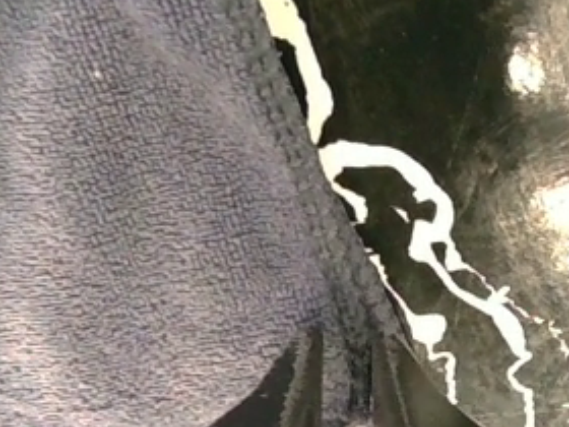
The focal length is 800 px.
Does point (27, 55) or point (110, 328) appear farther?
point (110, 328)

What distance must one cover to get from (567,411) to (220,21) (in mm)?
102

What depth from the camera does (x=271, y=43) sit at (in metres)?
0.134

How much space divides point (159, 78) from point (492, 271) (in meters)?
0.071

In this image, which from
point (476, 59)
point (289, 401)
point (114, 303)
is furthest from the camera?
point (114, 303)

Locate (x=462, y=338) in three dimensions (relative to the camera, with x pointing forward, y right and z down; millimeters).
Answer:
(154, 35, 25)

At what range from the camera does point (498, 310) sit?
5.92 inches

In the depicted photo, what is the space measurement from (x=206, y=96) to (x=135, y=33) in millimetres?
16

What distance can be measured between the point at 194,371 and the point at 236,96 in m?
0.060

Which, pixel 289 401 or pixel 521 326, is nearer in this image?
pixel 289 401

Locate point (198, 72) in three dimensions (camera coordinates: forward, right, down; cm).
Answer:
(14.4, -1.5, -2.5)

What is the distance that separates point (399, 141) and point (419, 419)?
0.058m

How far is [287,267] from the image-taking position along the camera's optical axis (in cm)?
15.5

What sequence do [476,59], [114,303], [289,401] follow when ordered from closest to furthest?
1. [289,401]
2. [476,59]
3. [114,303]

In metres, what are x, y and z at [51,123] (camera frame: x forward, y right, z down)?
(0.150, -0.042, -0.016)

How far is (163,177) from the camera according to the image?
0.506ft

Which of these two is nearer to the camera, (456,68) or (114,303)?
(456,68)

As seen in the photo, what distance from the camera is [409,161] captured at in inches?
5.59

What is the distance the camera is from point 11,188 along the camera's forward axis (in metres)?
0.157

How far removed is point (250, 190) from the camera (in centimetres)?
15.2

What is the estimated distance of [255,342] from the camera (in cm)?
16.4

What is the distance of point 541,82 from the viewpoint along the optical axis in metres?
0.133
